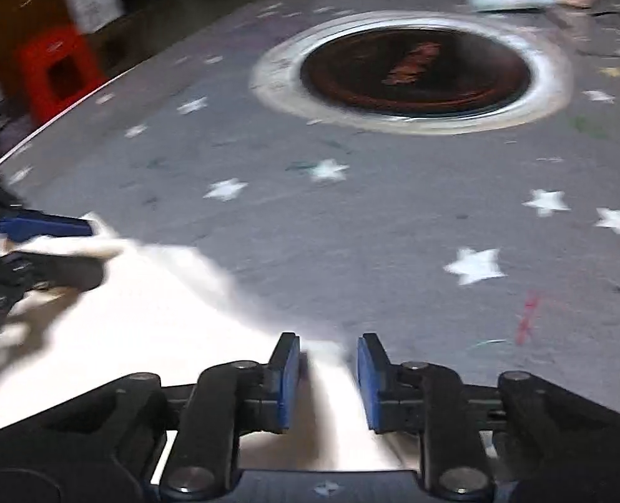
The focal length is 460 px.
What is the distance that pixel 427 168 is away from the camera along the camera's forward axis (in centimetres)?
29.3

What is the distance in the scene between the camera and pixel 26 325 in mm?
213

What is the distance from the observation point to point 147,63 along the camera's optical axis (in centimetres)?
53.7

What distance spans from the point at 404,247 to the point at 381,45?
1.043 feet

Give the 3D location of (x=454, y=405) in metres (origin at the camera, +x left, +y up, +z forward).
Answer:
(-0.026, -0.028, 0.078)

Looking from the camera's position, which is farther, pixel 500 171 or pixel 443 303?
pixel 500 171

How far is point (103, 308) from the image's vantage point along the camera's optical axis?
221mm

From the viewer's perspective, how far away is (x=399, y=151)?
1.025ft

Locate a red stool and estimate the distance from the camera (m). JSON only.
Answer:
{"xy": [55, 68], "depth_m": 1.674}

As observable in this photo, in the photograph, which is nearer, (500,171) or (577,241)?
(577,241)

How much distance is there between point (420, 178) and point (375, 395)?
21.2cm

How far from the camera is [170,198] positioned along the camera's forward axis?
1.011 ft

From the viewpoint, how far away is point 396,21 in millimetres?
523

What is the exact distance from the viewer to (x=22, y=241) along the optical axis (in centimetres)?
21.4

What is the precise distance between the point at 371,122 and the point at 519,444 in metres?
0.313

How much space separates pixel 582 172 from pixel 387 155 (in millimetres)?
137

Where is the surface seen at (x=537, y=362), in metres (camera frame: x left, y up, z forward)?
(-0.101, -0.050, 0.185)

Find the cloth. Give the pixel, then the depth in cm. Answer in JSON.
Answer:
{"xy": [108, 337], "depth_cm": 19.7}
